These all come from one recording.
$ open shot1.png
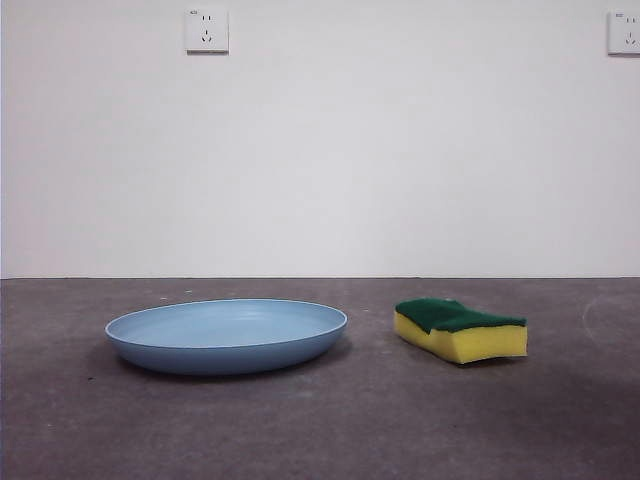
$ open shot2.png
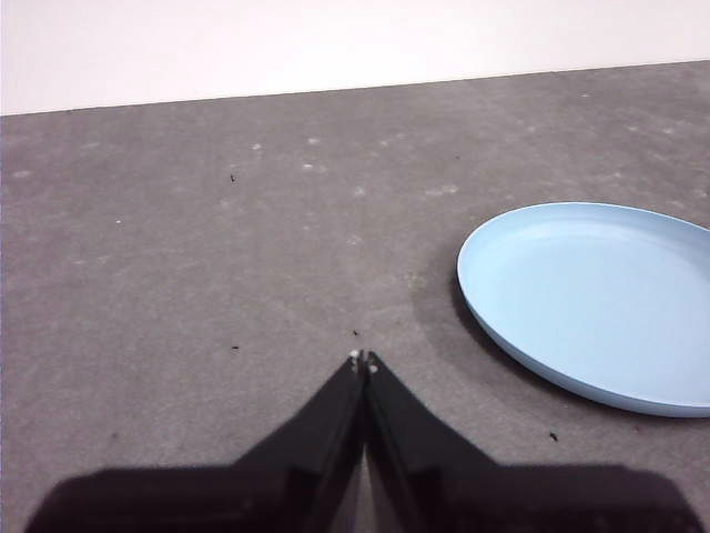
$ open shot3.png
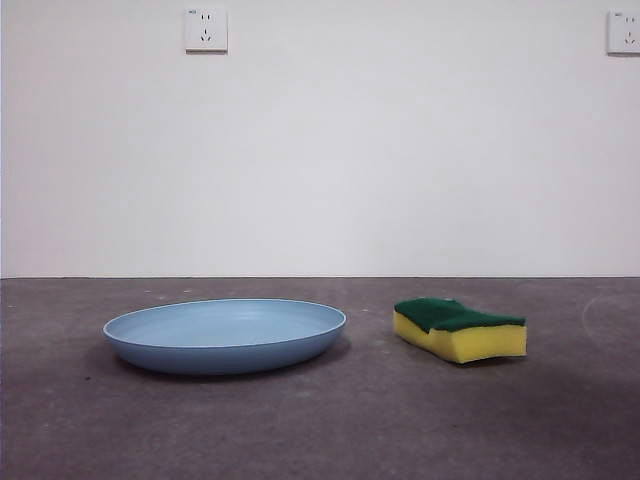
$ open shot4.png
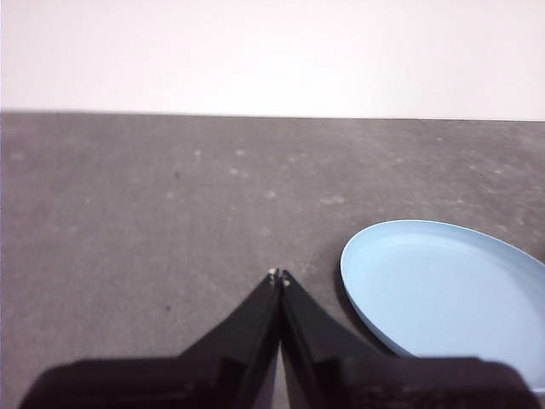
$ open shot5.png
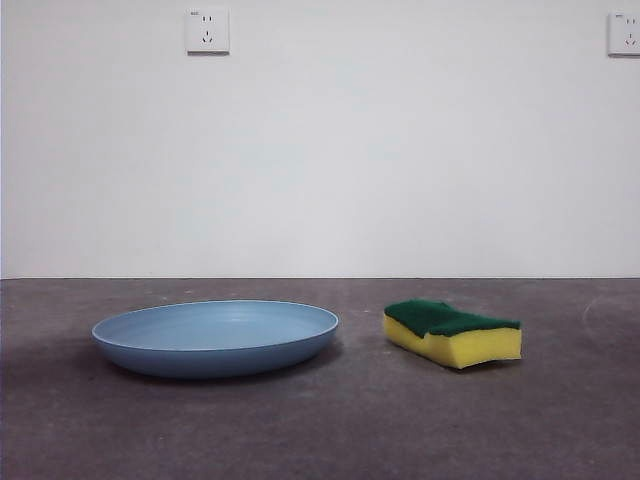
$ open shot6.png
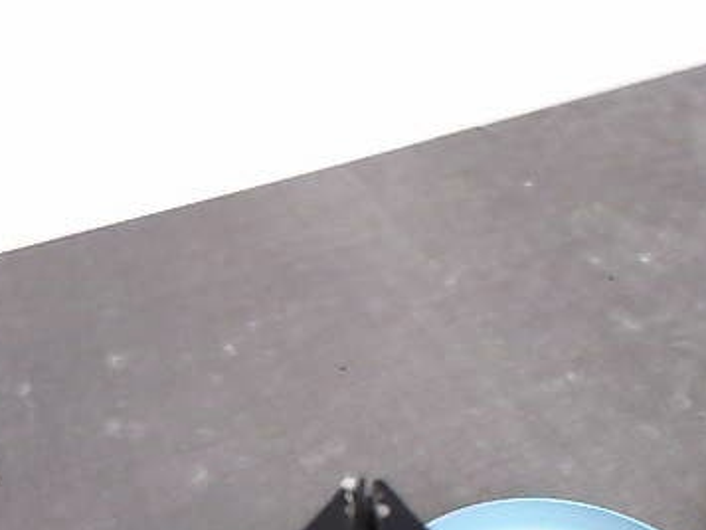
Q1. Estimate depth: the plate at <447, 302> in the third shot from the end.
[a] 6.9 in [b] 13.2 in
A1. [b] 13.2 in

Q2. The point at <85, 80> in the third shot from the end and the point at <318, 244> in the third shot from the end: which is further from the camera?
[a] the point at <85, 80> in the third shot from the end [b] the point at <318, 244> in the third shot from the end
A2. [a] the point at <85, 80> in the third shot from the end

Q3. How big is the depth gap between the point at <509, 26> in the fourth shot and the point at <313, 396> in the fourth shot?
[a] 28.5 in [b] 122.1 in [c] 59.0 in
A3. [a] 28.5 in

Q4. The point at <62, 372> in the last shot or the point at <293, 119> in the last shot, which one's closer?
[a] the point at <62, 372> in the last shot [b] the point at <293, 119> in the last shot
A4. [a] the point at <62, 372> in the last shot

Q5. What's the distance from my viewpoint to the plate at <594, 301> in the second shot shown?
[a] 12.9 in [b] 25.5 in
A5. [a] 12.9 in

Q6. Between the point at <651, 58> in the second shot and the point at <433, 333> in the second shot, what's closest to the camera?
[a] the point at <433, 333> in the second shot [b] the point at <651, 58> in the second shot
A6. [a] the point at <433, 333> in the second shot

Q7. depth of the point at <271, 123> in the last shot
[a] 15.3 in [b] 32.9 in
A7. [b] 32.9 in

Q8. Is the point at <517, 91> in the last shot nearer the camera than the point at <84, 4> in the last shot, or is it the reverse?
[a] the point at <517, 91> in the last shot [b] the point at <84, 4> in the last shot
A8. [b] the point at <84, 4> in the last shot

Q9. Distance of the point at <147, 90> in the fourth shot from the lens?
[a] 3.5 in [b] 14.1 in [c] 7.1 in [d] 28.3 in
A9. [d] 28.3 in

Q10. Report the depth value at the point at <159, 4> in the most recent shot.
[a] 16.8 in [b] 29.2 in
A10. [b] 29.2 in

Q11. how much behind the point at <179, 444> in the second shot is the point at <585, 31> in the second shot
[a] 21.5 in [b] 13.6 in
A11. [a] 21.5 in

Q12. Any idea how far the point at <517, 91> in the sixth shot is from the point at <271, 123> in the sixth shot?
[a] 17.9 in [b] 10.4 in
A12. [b] 10.4 in

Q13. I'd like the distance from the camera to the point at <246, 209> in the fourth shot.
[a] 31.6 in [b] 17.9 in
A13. [b] 17.9 in

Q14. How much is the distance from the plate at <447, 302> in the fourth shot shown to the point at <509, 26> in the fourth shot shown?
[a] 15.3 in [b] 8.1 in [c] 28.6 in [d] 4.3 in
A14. [c] 28.6 in

